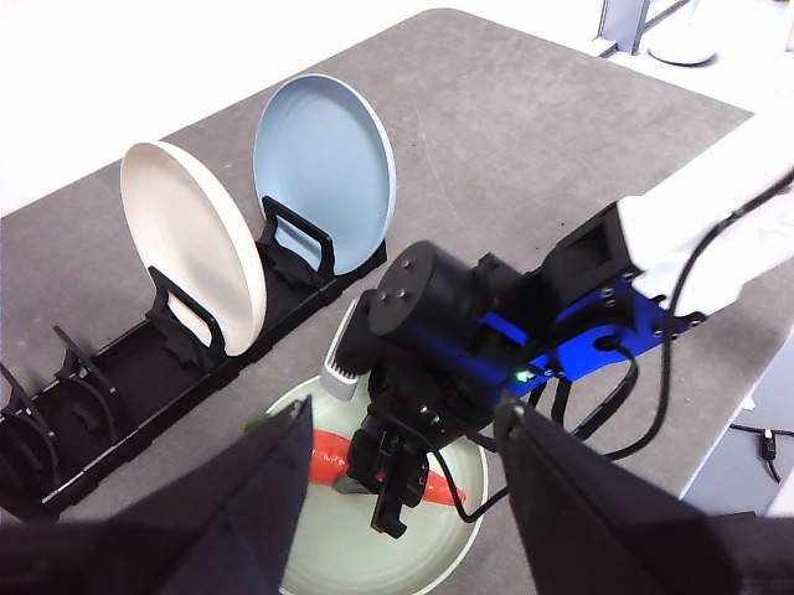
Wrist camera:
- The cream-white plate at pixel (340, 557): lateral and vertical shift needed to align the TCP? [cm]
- Just 4.9 cm to the left and 26.1 cm down.
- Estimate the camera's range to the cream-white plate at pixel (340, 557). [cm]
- I'd say 42.6 cm.
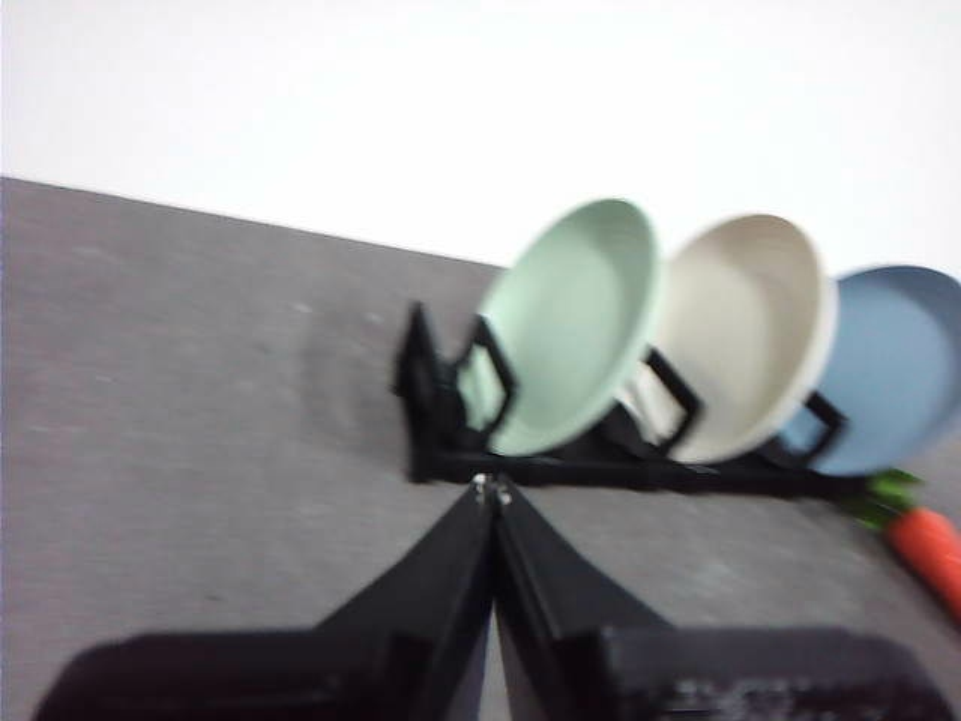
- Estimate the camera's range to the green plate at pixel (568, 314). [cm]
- I'd say 51.0 cm.
